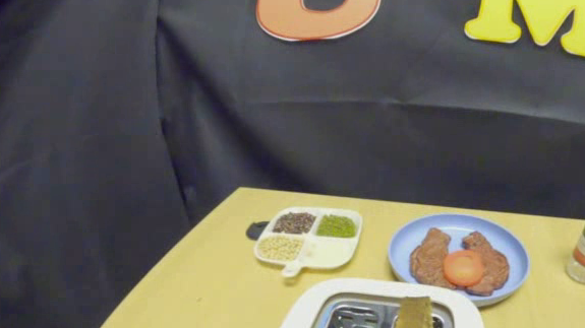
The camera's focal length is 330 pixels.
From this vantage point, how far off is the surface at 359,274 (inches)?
16.9
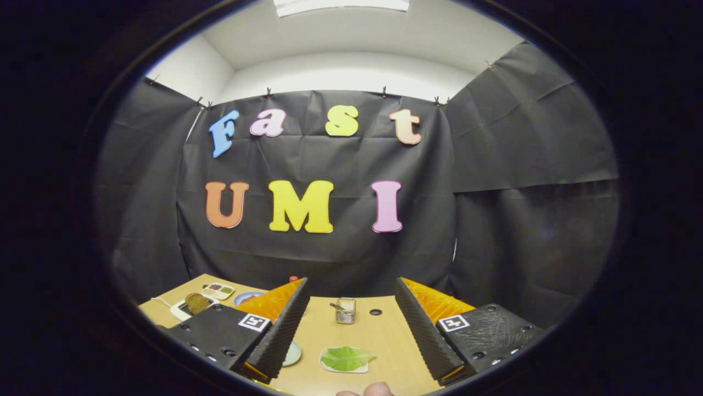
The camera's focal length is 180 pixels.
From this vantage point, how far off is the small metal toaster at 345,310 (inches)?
22.6
